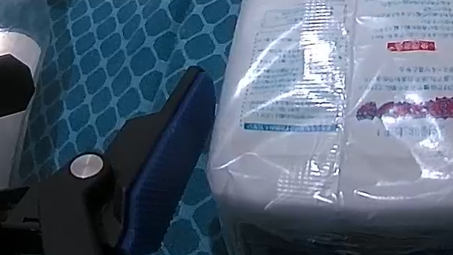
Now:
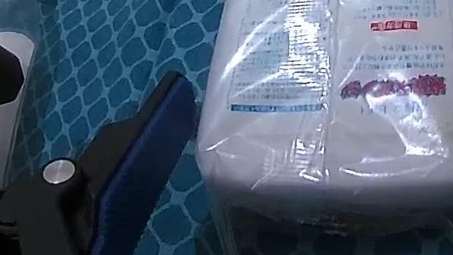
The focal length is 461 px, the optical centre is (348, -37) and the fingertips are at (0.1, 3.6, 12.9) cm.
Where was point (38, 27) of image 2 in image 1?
[47, 31]
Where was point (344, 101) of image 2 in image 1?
[359, 122]
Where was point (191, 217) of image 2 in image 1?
[200, 231]
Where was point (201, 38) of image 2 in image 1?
[212, 50]
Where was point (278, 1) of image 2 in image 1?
[293, 17]
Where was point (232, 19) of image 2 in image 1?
[246, 33]
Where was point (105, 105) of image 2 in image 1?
[113, 114]
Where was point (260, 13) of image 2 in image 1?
[274, 29]
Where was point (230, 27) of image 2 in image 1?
[243, 42]
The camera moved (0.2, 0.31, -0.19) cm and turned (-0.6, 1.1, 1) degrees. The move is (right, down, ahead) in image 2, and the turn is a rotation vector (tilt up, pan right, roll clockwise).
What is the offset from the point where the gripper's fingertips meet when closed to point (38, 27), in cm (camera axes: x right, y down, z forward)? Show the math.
In image 1: (47, 31)
Lens distortion: too large to triangulate
Depth ≈ 16.7 cm
Right of the camera ≈ -13.6 cm
Down from the camera ≈ 2.8 cm
From the fingertips = (right, down, depth) − fingertips = (-13.6, 2.8, 16.7) − (0.1, 3.6, 12.9) = (-13.7, -0.8, 3.8) cm
Would closing now pinch that exact spot? no
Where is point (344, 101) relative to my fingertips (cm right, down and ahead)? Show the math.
In image 1: (359, 122)
Lens distortion: too large to triangulate
Depth ≈ 9.3 cm
Right of the camera = (x − centre x) × depth ÷ focal length = (344 − 348) × 9.3 ÷ 461 = -0.1 cm
Down from the camera = (y − centre y) × depth ÷ focal length = (101 − (-37)) × 9.3 ÷ 461 = 2.8 cm
From the fingertips = (right, down, depth) − fingertips = (-0.1, 2.8, 9.3) − (0.1, 3.6, 12.9) = (-0.2, -0.8, -3.6) cm
Would closing now pinch that exact spot? maybe
